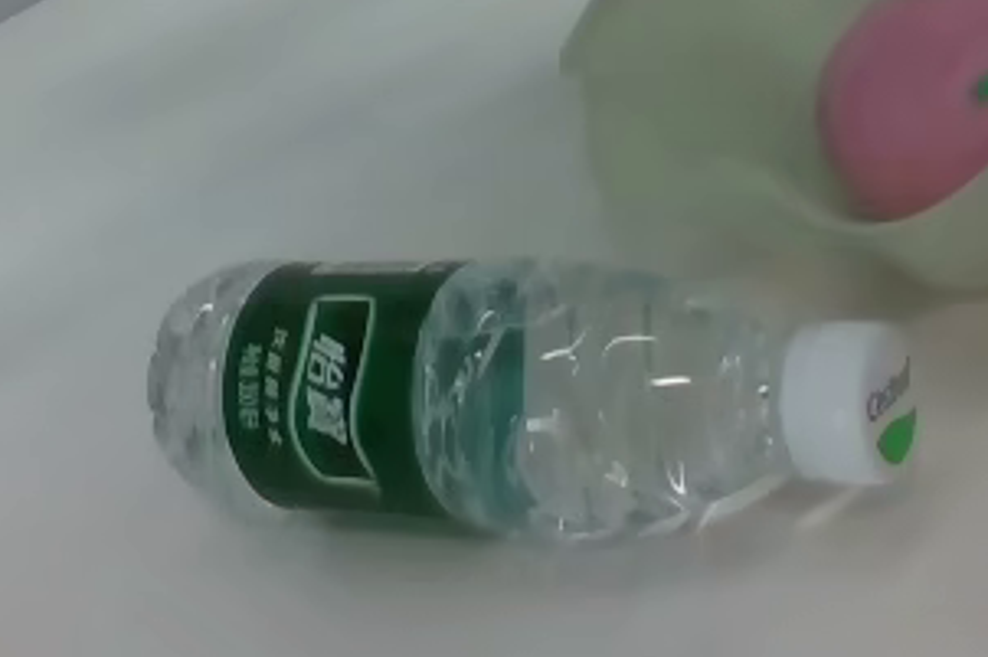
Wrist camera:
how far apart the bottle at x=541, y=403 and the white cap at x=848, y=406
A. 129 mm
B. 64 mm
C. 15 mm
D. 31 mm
B
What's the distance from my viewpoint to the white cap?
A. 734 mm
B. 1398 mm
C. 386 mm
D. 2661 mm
C
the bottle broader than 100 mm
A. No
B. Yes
A
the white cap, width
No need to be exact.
27 mm
